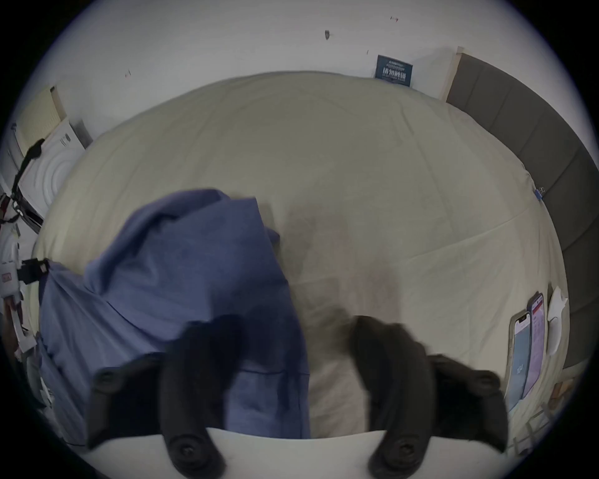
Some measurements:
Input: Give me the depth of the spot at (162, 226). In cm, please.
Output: 13.0 cm
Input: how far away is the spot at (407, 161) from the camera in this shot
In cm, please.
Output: 16.6 cm
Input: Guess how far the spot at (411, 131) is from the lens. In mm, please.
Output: 204 mm
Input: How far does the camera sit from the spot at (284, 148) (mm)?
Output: 174 mm
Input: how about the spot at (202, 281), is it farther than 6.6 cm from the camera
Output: yes
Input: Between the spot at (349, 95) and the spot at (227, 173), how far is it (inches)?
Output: 12.6 in
